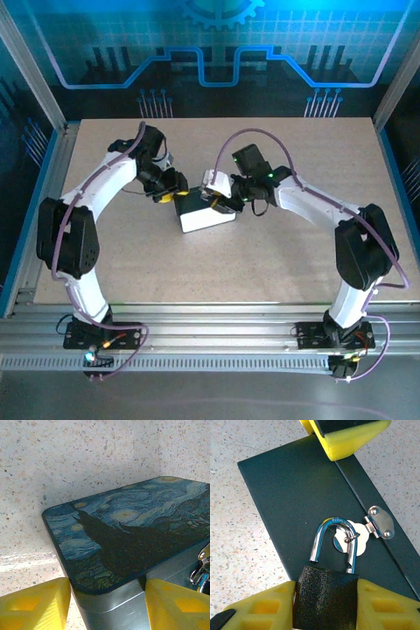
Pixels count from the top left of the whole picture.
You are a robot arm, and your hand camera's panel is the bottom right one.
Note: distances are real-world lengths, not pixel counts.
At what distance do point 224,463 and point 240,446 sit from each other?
37mm

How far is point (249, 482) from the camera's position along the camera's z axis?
111 millimetres

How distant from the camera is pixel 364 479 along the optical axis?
11.5cm

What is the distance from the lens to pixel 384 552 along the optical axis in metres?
0.105

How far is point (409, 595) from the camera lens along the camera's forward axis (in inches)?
3.86

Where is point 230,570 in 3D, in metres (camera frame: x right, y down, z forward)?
(-0.103, 0.055, 0.212)

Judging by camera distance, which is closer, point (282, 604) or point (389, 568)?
point (282, 604)

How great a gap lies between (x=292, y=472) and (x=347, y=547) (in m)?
0.061

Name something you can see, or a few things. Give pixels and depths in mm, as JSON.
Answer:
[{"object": "padlock", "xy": [326, 588], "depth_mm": 82}, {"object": "hasp", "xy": [379, 523], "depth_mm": 105}]

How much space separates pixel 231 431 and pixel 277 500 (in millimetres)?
231

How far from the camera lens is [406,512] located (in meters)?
0.252

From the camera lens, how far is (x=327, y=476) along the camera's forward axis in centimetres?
11.6

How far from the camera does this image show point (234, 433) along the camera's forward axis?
0.269 metres

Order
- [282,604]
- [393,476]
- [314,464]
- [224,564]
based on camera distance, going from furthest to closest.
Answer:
1. [393,476]
2. [224,564]
3. [314,464]
4. [282,604]

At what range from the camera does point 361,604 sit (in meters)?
0.071

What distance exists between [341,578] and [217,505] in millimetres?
215

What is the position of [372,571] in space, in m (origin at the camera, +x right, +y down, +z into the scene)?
(0.035, 0.028, 0.102)

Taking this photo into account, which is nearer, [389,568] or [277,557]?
[389,568]
